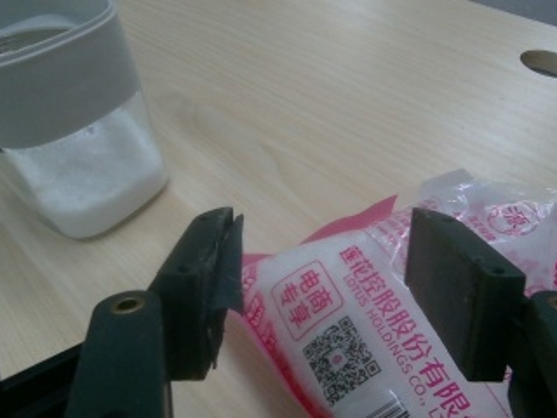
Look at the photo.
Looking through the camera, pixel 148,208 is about 22.6 centimeters away.
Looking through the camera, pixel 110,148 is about 18.7 centimeters away.
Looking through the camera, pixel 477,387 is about 11.0 centimeters away.
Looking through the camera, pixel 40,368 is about 6.2 centimeters away.
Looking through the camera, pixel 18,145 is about 15.8 centimeters away.
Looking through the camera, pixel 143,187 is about 21.5 centimeters away.
